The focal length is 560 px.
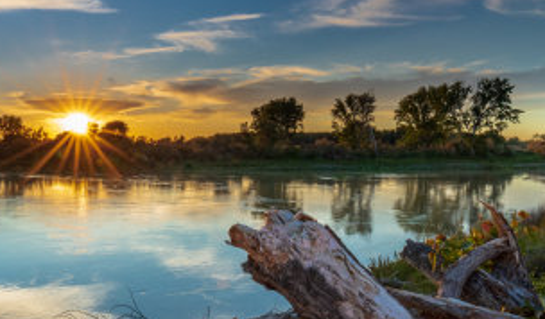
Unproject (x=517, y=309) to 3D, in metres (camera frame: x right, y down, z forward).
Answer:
(1.64, 1.02, 4.16)

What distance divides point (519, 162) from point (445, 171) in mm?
18985

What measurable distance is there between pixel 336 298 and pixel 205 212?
917 inches

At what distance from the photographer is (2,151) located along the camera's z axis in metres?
63.1

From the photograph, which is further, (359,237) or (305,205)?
(305,205)

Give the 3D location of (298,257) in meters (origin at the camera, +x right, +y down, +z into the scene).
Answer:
(0.13, 0.54, 3.19)

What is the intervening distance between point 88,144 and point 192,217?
4748cm

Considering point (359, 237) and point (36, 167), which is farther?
point (36, 167)

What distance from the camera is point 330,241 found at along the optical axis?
10.9 feet

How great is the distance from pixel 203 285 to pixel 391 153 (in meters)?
71.7

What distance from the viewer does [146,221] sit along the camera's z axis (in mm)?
22979

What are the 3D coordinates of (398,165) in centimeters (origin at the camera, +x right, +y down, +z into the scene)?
(1549, 77, 7387)

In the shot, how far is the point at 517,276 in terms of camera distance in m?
4.65

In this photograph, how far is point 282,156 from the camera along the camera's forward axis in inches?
2956

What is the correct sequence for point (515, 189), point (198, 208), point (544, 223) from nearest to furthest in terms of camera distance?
point (544, 223), point (198, 208), point (515, 189)

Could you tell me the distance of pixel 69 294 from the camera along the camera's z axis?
12.1m

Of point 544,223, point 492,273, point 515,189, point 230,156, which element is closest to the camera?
point 492,273

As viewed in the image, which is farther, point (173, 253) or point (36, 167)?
point (36, 167)

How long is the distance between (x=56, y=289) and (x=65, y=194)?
23.3 metres

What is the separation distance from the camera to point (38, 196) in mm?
32888

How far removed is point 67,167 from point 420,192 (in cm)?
3784

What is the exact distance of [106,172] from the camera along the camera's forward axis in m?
56.0

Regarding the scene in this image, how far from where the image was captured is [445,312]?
12.4 feet
